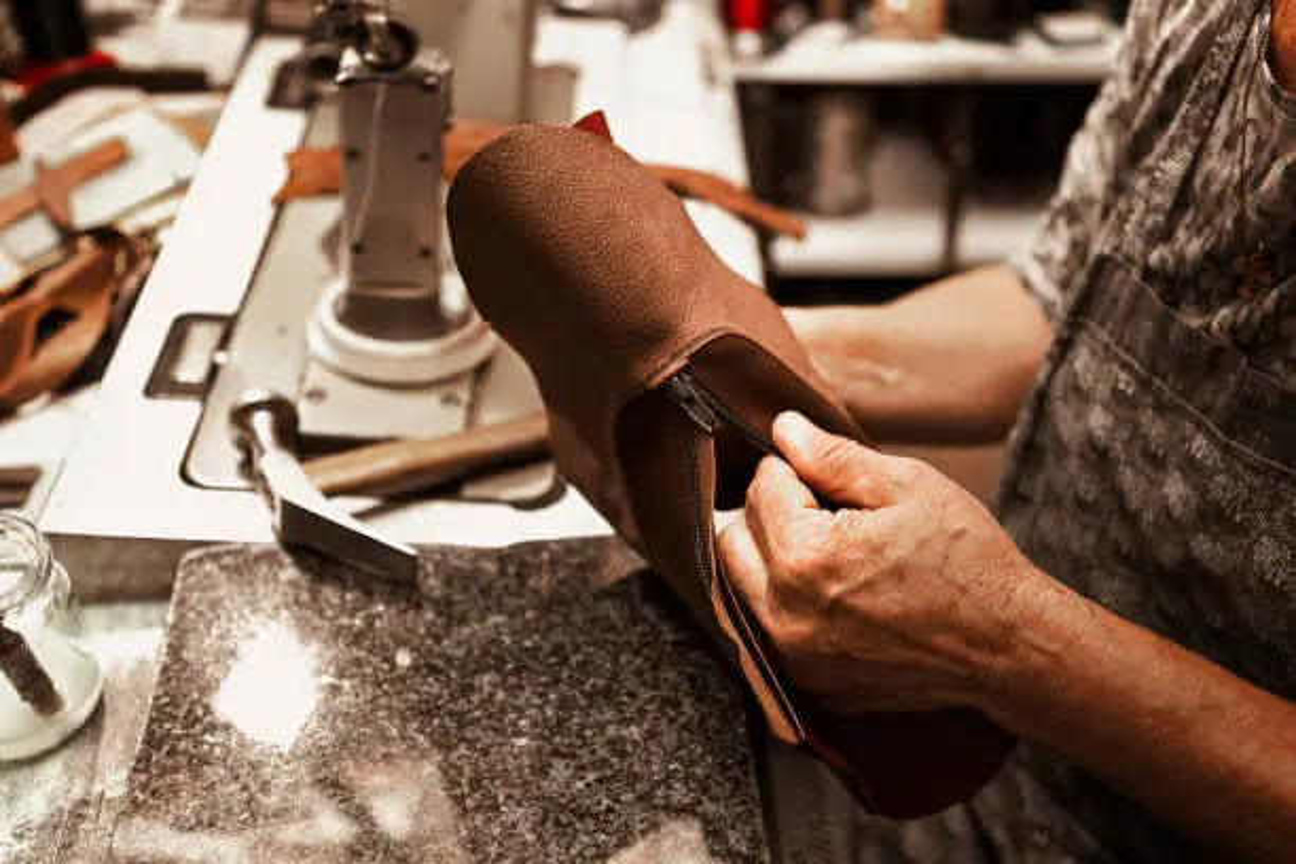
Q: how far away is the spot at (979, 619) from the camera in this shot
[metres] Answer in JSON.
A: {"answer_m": 0.71}
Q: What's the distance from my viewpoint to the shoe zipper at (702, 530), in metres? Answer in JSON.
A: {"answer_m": 0.72}
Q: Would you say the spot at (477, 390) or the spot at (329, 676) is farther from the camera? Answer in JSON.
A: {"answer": "spot at (477, 390)"}
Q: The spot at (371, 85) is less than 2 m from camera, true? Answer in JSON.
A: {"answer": true}
